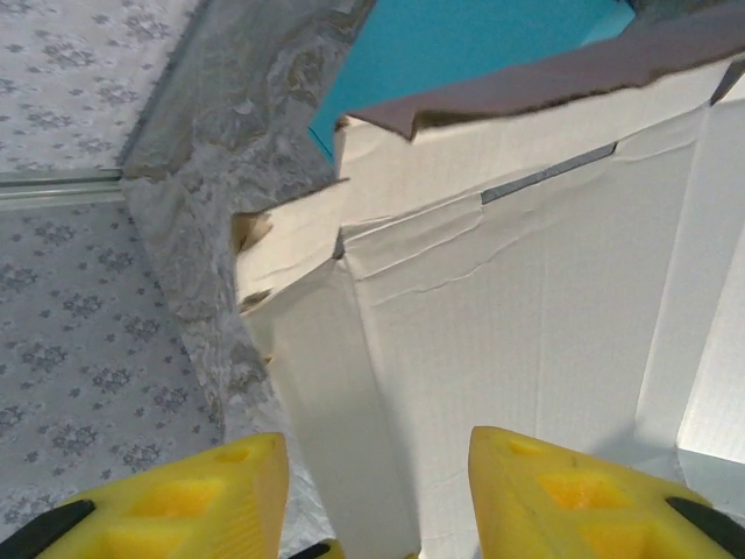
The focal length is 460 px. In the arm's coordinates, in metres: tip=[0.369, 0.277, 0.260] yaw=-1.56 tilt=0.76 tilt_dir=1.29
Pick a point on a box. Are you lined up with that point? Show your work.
Box: pixel (414, 46)
Going straight down, the gripper lands at: (649, 263)
Gap right in the picture ≈ -0.143 m
Gap up in the picture ≈ 0.135 m
Picture right, in the arm's axes = (cos(yaw), sin(yaw)) = (cos(-1.56), sin(-1.56)) = (0.011, -1.000)
Picture up, in the arm's axes = (-sin(yaw), cos(yaw)) = (1.000, 0.011)
Move = gap right × picture right + gap up × picture up = -0.143 × (0.011, -1.000) + 0.135 × (1.000, 0.011) = (0.133, 0.144) m
Goal = tip + move = (0.369, 0.277) + (0.133, 0.144) = (0.502, 0.421) m
Length of the move = √(0.133² + 0.144²) = 0.196 m
Lined up (within 0.02 m)? 0.196 ≥ 0.02, so no
